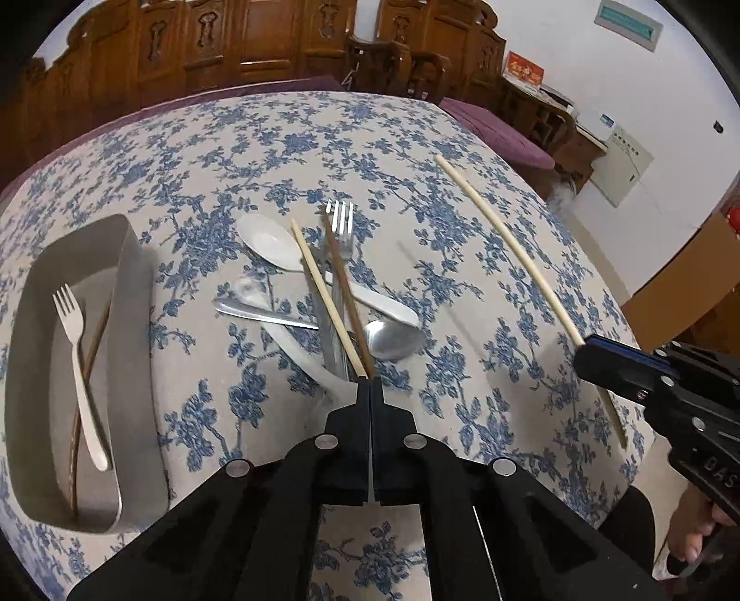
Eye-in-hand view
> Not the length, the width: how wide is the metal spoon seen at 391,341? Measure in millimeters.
27 millimeters wide.
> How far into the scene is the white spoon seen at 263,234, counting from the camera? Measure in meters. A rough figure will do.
Approximately 0.21 meters.
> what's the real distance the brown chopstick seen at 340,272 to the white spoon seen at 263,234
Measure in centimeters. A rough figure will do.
The distance is about 7 centimeters.
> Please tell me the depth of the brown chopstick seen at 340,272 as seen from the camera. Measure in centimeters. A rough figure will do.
Depth: 20 centimeters.
